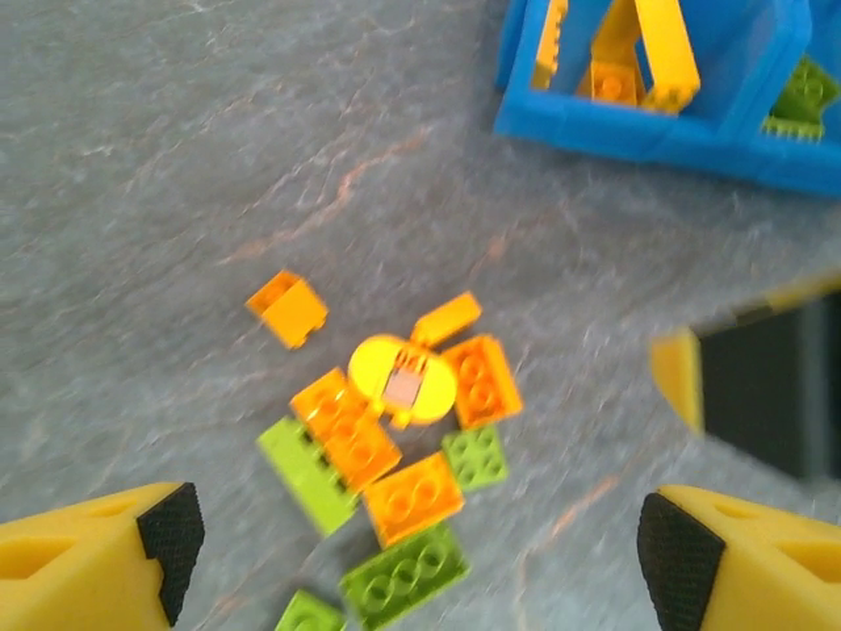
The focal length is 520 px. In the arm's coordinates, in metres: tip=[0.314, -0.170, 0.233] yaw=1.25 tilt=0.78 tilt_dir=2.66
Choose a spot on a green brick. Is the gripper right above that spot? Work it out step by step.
Green brick: at (413, 571)
Going straight down, the gripper lands at: (369, 494)
Error right in the picture ≈ 0.025 m
Error up in the picture ≈ -0.039 m
Picture right, in the arm's axes = (cos(yaw), sin(yaw)) = (cos(1.25), sin(1.25)) = (0.315, 0.949)
Picture up, in the arm's axes = (-sin(yaw), cos(yaw)) = (-0.949, 0.315)
Move = error right * picture right + error up * picture up = 0.025 * (0.315, 0.949) + (-0.039) * (-0.949, 0.315) = (0.045, 0.011) m
New position = tip + move = (0.314, -0.170) + (0.045, 0.011) = (0.359, -0.159) m
Distance to move = sqrt(0.045^2 + 0.011^2) = 0.046 m
Lined up (within 0.02 m)? 0.046 >= 0.02, so no
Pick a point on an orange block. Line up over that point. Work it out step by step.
Orange block: at (415, 498)
Going straight down, the gripper lands at: (369, 494)
Error right in the picture ≈ 0.026 m
Error up in the picture ≈ -0.003 m
Picture right, in the arm's axes = (cos(yaw), sin(yaw)) = (cos(1.25), sin(1.25)) = (0.315, 0.949)
Picture up, in the arm's axes = (-sin(yaw), cos(yaw)) = (-0.949, 0.315)
Move = error right * picture right + error up * picture up = 0.026 * (0.315, 0.949) + (-0.003) * (-0.949, 0.315) = (0.011, 0.024) m
New position = tip + move = (0.314, -0.170) + (0.011, 0.024) = (0.325, -0.146) m
Distance to move = sqrt(0.011^2 + 0.024^2) = 0.026 m
Lined up to begin with (within 0.02 m)? 0.026 >= 0.02, so no
